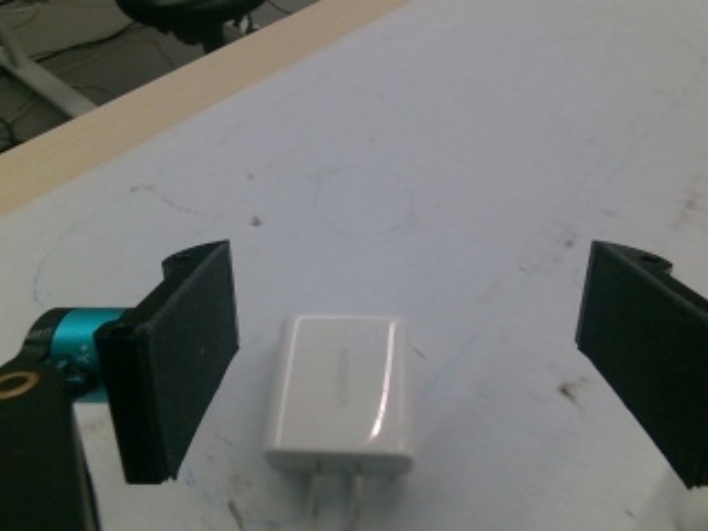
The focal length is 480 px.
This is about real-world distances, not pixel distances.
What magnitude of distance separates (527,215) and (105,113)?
0.834 feet

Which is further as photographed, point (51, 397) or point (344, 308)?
point (344, 308)

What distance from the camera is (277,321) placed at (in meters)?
0.202

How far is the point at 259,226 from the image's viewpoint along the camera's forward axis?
0.765ft

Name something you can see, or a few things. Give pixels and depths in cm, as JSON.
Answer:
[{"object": "charger", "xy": [339, 397], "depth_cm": 15.4}]

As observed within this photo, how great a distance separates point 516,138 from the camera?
10.67 inches

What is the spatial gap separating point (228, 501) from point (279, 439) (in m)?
0.036

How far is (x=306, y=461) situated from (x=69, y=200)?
0.186 metres

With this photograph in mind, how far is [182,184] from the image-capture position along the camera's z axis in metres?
0.251

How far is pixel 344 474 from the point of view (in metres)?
0.165

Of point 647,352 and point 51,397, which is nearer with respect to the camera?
point 51,397

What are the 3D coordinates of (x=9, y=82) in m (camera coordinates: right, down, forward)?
(-0.993, -0.528, 1.402)

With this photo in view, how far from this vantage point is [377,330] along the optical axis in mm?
168

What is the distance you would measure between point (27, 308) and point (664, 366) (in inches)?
9.04

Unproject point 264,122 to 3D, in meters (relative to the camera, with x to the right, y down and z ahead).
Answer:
(-0.052, -0.083, 0.281)

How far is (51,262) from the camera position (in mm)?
221

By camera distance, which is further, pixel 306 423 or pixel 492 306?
pixel 492 306

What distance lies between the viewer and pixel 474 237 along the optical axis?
0.748ft
